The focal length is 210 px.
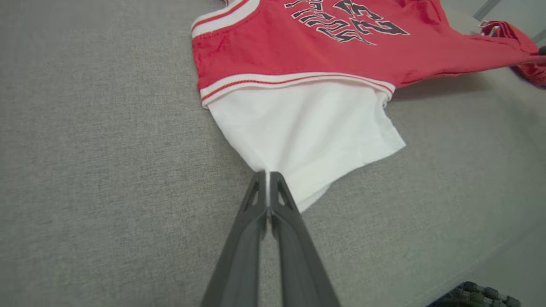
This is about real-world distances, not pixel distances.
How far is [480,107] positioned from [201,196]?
382 millimetres

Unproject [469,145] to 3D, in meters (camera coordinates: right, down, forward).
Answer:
(0.234, -0.023, 0.243)

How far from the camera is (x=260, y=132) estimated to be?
15.3cm

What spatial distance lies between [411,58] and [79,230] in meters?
0.339

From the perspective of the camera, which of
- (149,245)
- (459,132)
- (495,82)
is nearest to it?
(149,245)

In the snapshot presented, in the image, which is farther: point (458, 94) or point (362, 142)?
point (458, 94)

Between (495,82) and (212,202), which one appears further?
(495,82)

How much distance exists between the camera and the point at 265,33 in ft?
0.665

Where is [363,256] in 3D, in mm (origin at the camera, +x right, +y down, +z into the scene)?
(68, 71, 159)

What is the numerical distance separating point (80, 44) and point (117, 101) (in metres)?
0.081

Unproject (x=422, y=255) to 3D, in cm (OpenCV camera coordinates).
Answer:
(12.4, 7.6, 17.2)

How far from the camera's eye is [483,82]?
0.319 meters

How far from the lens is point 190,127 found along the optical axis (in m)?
0.163

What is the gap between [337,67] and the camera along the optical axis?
0.640ft

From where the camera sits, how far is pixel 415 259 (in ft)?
0.552

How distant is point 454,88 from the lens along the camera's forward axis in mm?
283

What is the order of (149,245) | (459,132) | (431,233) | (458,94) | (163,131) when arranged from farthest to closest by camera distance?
(458,94) > (459,132) > (431,233) > (163,131) > (149,245)

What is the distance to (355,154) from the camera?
163 millimetres

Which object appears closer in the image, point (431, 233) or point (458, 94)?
point (431, 233)

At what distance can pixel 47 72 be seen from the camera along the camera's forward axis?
159mm

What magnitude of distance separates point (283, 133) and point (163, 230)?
0.103m

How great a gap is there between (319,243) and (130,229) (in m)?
0.127

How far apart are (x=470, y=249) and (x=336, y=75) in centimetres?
20.1
